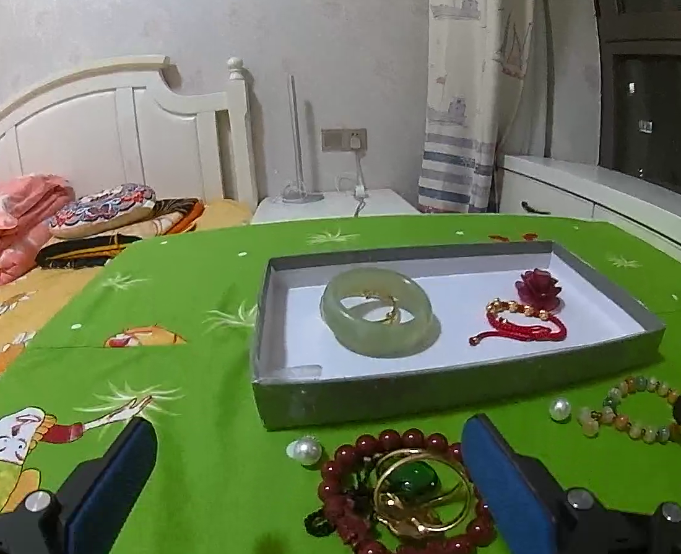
[request] How far does the spot at pixel (516, 445) lie from the point of view of this shot? Roughly is fine.
[reply] Approx. 7 inches
[request] Can you measure the spot at pixel (464, 531) to the spot at pixel (382, 202)? Roughly is fine.
[reply] Approx. 49 inches
[request] Let me know how far beyond the spot at pixel (446, 3) the spot at pixel (109, 152) sits along the viewing direction. Roughly is fine.
[reply] Approx. 11 inches
[request] Which has the lower depth value, the spot at pixel (464, 531) or the spot at pixel (12, 207)?
[reply] The spot at pixel (464, 531)
[request] Could you estimate how far the spot at pixel (538, 30) is from the camera? Roughly is fine.
[reply] Approx. 32 inches
[request] Work out how far the spot at pixel (382, 202) is from the camera's viewpoint. Roughly is fine.
[reply] Approx. 51 inches
